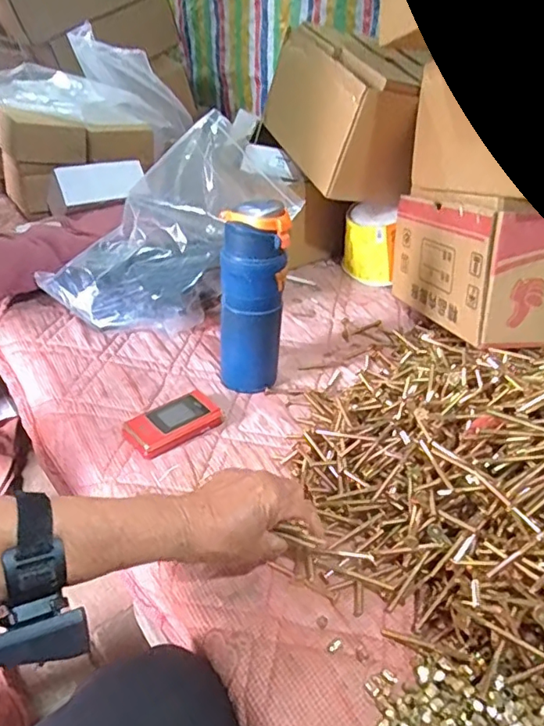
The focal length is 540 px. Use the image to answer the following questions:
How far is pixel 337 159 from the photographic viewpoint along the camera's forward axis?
2.659 ft

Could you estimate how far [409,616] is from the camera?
17.42 inches

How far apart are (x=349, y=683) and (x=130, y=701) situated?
6.12 inches

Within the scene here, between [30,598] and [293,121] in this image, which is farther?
[293,121]

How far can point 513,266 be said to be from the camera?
0.640 meters

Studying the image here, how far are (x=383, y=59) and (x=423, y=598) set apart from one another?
798 millimetres

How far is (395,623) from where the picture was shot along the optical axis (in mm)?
436

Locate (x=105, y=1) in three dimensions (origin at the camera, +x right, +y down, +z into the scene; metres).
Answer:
(-0.445, -0.965, 1.442)

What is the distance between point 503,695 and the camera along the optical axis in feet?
1.228

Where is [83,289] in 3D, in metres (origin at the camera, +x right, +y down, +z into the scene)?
(-0.263, -0.102, 0.754)

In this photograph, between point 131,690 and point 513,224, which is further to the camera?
point 513,224

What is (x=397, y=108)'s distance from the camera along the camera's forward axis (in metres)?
0.778

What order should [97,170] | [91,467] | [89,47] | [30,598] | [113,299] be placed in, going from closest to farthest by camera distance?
[30,598]
[91,467]
[113,299]
[97,170]
[89,47]

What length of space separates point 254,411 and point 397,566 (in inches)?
9.85

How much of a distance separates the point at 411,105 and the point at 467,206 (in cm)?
21.0

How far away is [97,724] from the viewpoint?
353mm

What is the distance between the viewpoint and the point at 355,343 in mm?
788

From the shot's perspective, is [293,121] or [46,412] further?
[293,121]

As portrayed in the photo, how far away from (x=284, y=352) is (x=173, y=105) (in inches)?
33.29

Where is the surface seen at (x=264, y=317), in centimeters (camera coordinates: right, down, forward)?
(-0.9, -5.4, 63.5)

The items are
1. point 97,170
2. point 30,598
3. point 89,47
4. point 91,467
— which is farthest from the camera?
point 89,47

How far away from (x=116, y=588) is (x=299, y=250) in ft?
2.216

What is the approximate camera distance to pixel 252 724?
0.378 m
